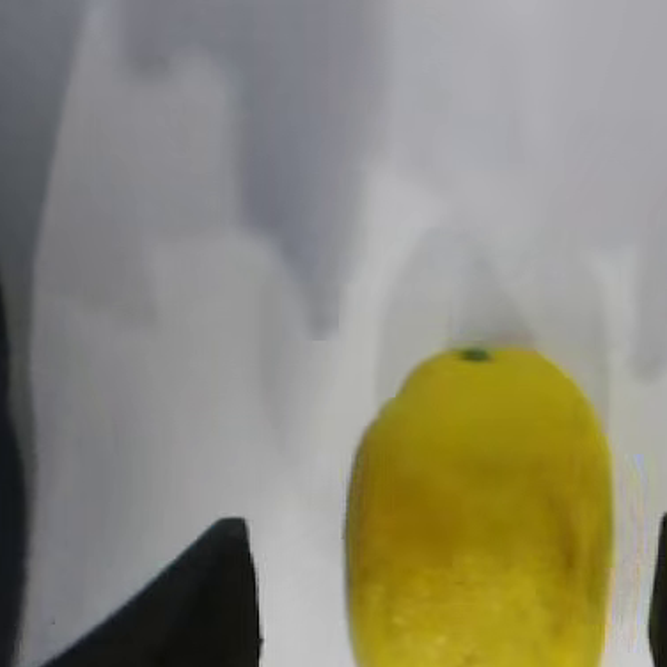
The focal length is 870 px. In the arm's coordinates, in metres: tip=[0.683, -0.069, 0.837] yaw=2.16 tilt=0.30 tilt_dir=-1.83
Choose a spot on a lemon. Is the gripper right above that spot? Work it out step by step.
Lemon: pixel (478, 510)
Spot straight below the gripper: (465, 538)
Error right in the picture: about 0.002 m
Error up in the picture: about 0.003 m
Picture right, in the arm's axes = (cos(yaw), sin(yaw)) = (cos(2.16), sin(2.16)) = (-0.556, 0.831)
Picture up, in the arm's axes = (-sin(yaw), cos(yaw)) = (-0.831, -0.556)
Move = error right * picture right + error up * picture up = 0.002 * (-0.556, 0.831) + 0.003 * (-0.831, -0.556) = (-0.004, 0.000) m
Target = tip + move = (0.683, -0.069) + (-0.004, 0.000) = (0.679, -0.069) m
Distance to move = sqrt((-0.004)^2 + 0.000^2) = 0.004 m
Lined up (within 0.02 m)? 0.004 < 0.02, so yes
